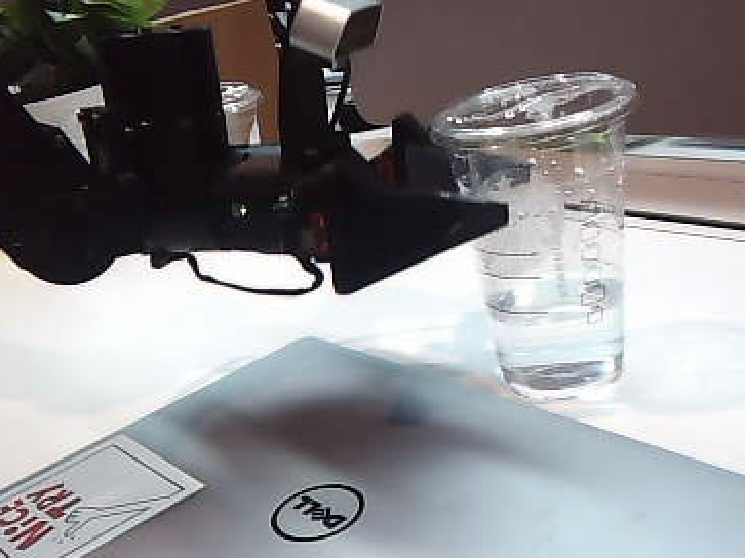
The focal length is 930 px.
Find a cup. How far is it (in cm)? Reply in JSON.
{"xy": [536, 146], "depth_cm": 40.2}
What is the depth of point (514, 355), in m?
0.480
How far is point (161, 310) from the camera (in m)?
0.724
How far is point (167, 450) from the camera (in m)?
0.468
